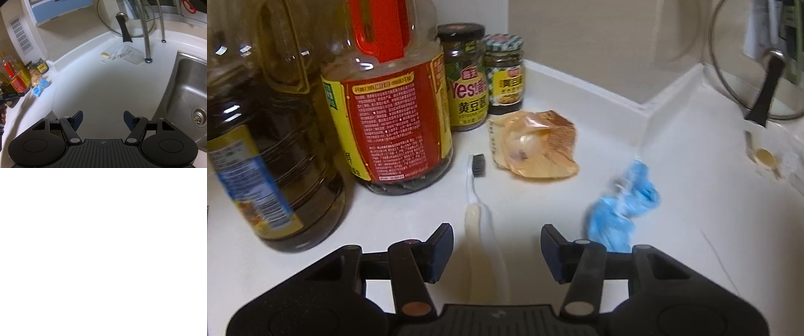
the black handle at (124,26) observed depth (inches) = 16.4
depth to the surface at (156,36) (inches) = 16.9
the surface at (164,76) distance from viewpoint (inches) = 9.2
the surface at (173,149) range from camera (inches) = 1.6
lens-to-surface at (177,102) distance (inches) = 12.8
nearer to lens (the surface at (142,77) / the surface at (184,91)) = surface at (142,77)
